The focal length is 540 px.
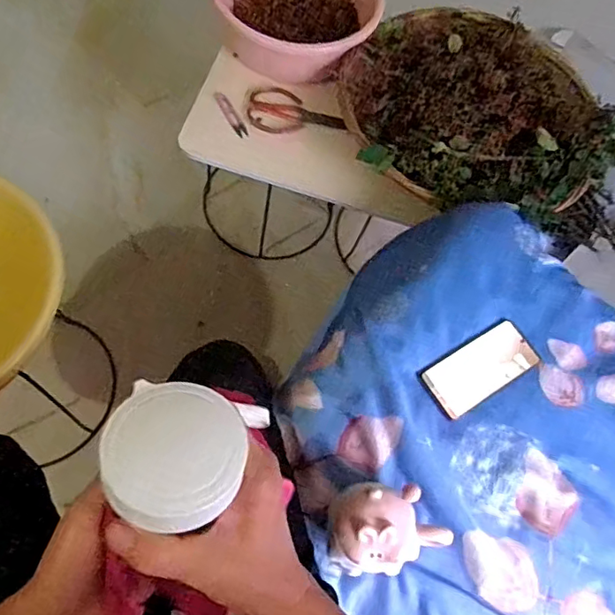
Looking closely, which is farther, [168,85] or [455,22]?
[168,85]

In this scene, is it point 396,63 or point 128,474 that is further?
point 396,63

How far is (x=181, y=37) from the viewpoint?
1842 millimetres

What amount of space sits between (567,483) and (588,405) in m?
0.11

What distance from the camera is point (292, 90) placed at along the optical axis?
39.93 inches

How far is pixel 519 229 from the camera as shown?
809mm

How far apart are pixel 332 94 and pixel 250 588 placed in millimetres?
889

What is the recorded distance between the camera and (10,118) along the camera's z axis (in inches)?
65.49

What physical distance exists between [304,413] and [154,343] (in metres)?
0.73

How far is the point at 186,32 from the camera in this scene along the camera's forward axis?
1858mm

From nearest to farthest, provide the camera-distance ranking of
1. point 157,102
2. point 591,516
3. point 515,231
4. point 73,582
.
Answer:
point 73,582, point 591,516, point 515,231, point 157,102

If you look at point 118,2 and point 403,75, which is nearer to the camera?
point 403,75

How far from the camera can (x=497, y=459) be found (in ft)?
2.22

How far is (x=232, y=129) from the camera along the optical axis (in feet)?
3.25

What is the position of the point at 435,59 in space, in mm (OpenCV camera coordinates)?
(226, -438, 954)

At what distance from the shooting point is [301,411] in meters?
0.69

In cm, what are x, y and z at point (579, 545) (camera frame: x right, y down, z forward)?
(32.4, 28.4, 64.4)

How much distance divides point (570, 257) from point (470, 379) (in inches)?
36.27

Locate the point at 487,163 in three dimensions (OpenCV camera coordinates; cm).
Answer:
(30.5, -24.5, 91.8)

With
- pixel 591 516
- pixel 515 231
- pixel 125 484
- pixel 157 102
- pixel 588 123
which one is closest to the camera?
pixel 125 484

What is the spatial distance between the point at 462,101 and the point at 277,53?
358 millimetres

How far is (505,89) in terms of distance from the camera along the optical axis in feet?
3.16

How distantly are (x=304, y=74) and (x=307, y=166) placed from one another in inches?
7.28
